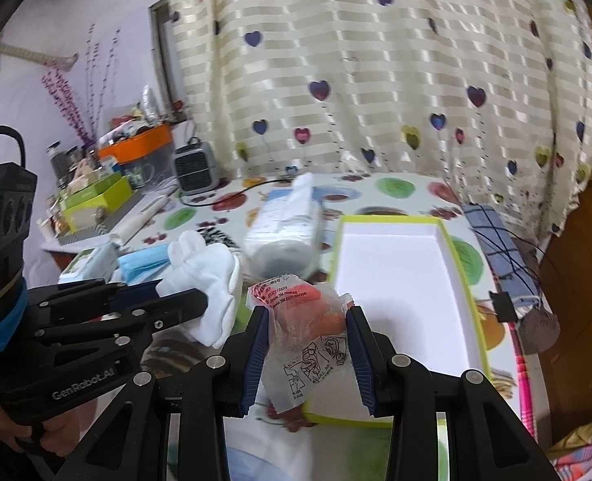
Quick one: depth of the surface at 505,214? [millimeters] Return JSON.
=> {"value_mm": 616}
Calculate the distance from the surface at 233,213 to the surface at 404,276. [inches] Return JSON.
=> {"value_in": 14.1}
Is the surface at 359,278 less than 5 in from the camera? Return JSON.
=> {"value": false}
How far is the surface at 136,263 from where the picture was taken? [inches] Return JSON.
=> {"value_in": 12.0}
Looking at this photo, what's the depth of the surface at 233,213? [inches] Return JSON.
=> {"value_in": 20.0}
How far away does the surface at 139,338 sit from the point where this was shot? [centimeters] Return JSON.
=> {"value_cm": 9.3}
